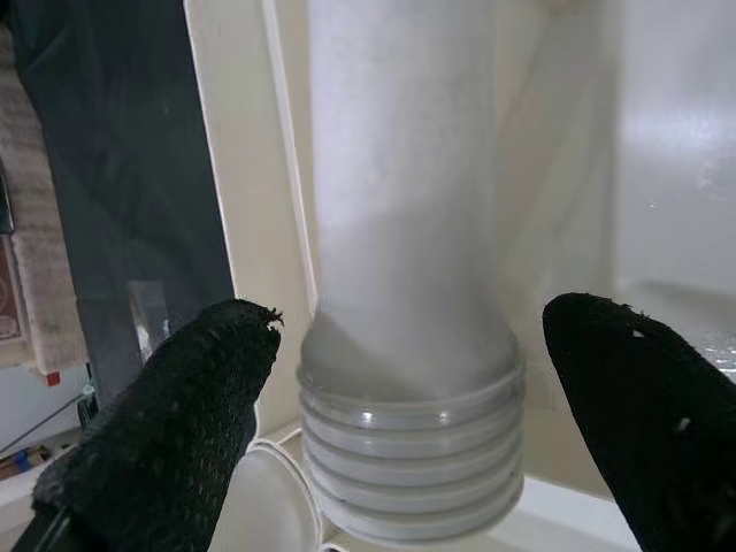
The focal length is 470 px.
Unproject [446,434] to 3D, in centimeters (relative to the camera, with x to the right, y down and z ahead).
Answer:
(1.3, 2.7, 8.1)

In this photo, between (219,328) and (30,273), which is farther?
(30,273)

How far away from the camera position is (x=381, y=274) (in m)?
0.083

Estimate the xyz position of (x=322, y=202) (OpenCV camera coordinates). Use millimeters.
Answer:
(-9, -14, 87)

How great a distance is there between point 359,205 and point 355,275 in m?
0.012

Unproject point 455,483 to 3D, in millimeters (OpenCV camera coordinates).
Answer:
(15, 35, 81)

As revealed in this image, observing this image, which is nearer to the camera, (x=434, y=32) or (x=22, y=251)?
(x=434, y=32)

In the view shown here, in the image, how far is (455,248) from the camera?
85 millimetres

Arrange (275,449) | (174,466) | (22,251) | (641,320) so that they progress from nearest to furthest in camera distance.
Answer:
1. (174,466)
2. (641,320)
3. (275,449)
4. (22,251)

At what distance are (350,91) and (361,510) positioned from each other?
7.4cm

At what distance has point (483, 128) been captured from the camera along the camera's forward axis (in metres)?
0.087

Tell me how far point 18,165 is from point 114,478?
0.810m

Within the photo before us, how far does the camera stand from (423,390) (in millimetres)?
82

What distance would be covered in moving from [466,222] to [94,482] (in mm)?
68

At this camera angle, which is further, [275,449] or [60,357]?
[60,357]

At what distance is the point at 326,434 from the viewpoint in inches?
3.50

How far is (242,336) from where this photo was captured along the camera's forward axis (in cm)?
8.3

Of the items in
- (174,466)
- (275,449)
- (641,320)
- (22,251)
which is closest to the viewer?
(174,466)

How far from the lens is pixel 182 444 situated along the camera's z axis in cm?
6.3

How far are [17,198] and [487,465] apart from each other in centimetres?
82.1

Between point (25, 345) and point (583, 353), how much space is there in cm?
89.5

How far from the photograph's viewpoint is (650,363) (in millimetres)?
69

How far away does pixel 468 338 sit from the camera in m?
0.084
